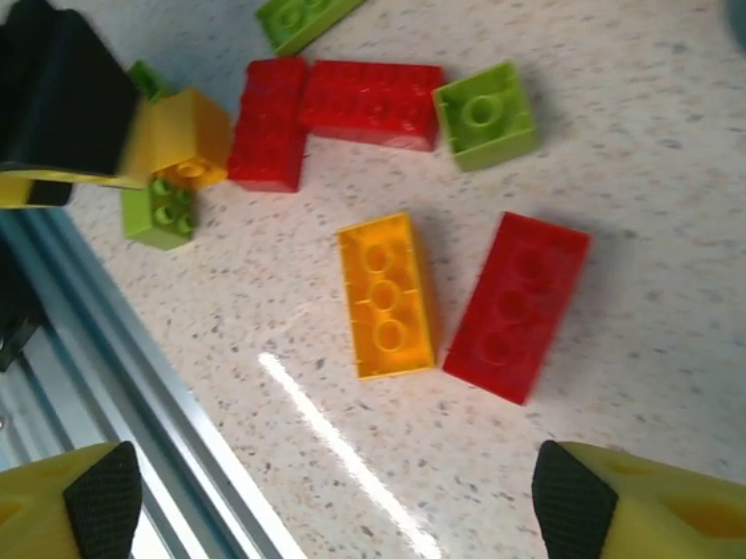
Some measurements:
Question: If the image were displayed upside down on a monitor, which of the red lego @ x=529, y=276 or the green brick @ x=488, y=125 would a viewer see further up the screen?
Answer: The red lego.

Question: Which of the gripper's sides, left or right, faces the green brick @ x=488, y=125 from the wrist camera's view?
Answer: Right.

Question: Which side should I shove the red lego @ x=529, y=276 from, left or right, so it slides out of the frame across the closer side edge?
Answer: Left.

